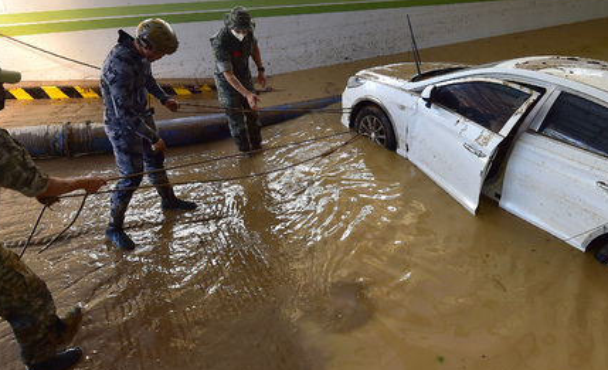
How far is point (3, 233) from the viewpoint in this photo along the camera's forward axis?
4.89 m

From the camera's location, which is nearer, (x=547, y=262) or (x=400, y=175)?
(x=547, y=262)

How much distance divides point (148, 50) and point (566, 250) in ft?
12.4

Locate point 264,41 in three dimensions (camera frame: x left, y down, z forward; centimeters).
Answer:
(63, -242, 854)

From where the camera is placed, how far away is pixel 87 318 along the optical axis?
12.5 feet

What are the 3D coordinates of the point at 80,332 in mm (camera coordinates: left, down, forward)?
(1480, 991, 3681)

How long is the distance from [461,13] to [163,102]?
6.90 metres

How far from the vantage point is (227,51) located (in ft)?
17.4

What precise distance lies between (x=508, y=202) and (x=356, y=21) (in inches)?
229

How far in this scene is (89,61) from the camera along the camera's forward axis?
835cm

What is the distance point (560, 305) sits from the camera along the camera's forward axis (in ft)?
10.9

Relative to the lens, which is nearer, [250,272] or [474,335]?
[474,335]

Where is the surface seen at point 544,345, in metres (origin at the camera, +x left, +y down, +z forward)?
(-1.55, 1.03, 3.06)

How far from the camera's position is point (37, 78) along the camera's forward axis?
8.26 m

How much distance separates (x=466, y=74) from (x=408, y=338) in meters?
2.36

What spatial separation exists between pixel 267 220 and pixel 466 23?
711cm

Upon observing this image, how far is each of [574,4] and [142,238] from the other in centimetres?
1048

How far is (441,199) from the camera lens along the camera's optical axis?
4587 millimetres

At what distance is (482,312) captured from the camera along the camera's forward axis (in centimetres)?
334

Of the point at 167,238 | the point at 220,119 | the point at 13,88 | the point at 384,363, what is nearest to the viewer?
the point at 384,363

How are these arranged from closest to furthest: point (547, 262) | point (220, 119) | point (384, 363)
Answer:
point (384, 363)
point (547, 262)
point (220, 119)

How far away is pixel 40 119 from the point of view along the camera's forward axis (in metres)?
7.41

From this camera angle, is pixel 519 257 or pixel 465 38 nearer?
pixel 519 257
